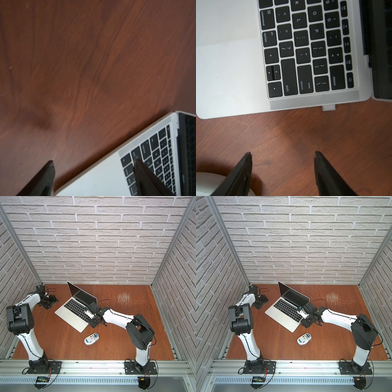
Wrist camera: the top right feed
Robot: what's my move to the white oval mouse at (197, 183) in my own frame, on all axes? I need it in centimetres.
9.9 cm to the left, 5.0 cm down and 0.7 cm forward to get there.
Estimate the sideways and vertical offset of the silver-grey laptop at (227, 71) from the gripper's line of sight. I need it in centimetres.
I'd say 7.4 cm to the left and 5.2 cm up.
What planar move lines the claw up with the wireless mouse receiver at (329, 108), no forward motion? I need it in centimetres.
Correction is 5.4 cm to the right and 1.4 cm up.
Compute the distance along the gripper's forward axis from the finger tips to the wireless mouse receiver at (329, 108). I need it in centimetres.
It's 5.5 cm.
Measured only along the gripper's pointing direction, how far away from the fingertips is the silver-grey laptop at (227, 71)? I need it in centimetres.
7.5 cm in the pointing direction.
